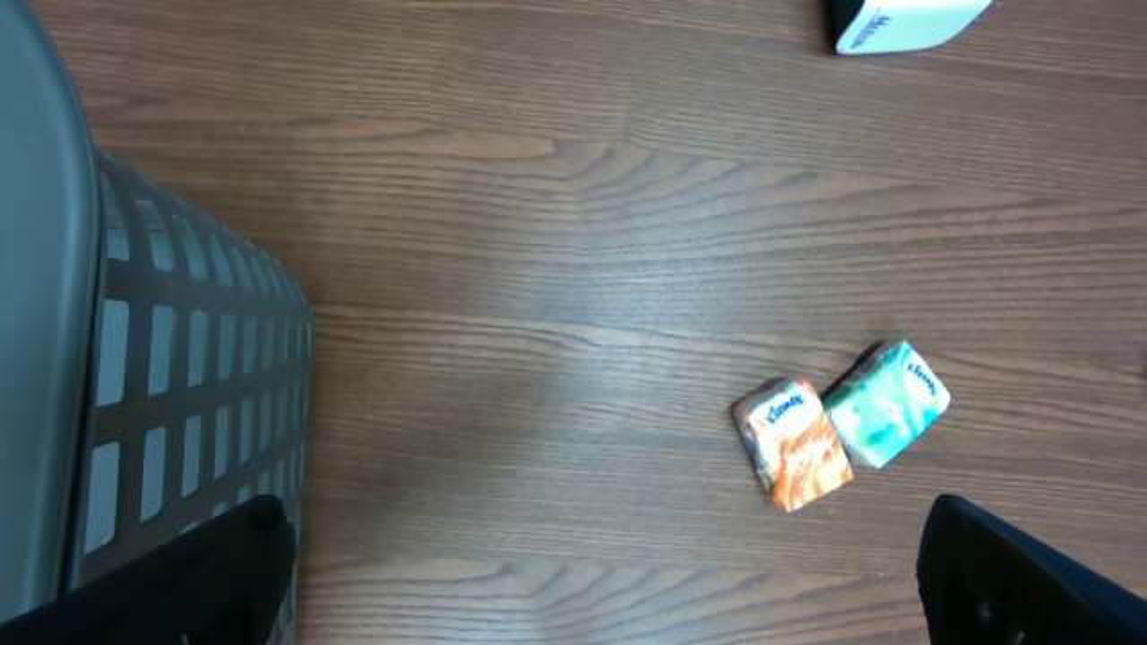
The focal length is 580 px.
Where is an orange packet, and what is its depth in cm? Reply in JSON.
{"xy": [791, 438], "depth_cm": 37.5}
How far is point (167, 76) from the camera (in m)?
0.37
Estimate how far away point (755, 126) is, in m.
0.41
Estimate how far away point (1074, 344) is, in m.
0.43
